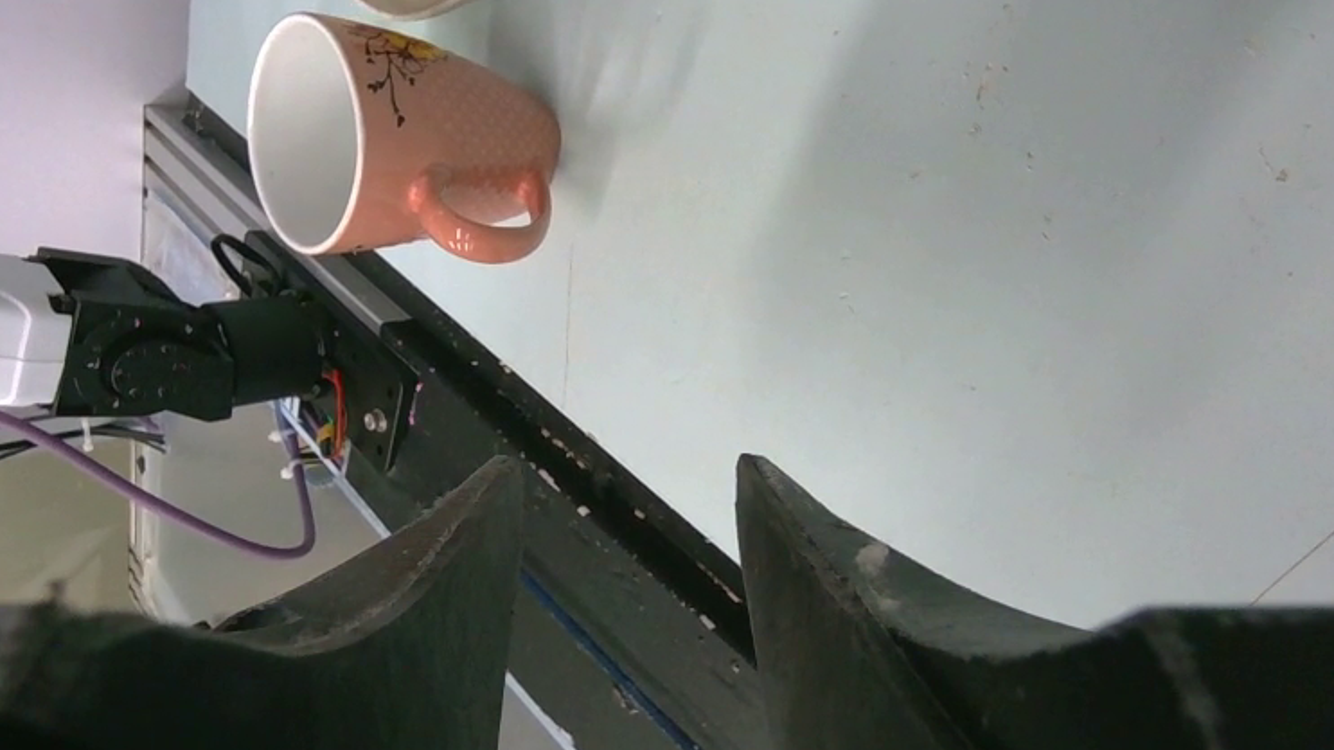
I'd like the real length of the mug at pixel [405, 148], please.
(A) 119 millimetres
(B) 214 millimetres
(A) 119 millimetres

How far should the jaws open to grab the mug at pixel [405, 148]?
(A) 133 millimetres
(B) 73 millimetres
(B) 73 millimetres

